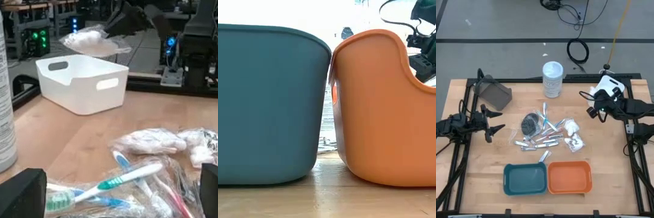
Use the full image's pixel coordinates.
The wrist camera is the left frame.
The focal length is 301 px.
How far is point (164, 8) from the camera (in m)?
0.512
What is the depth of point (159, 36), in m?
0.471
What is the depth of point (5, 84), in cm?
39.2
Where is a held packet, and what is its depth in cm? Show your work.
Location: (91, 40)
Edge pixels: (92, 56), (99, 28)
Size in the image = √((99 - 92)² + (56 - 28)²) = 29 px
Physical size ≈ 5.2 cm
Distance = focal length × physical size / size in the image = 301 × 5.2 / 29 = 54.0 cm
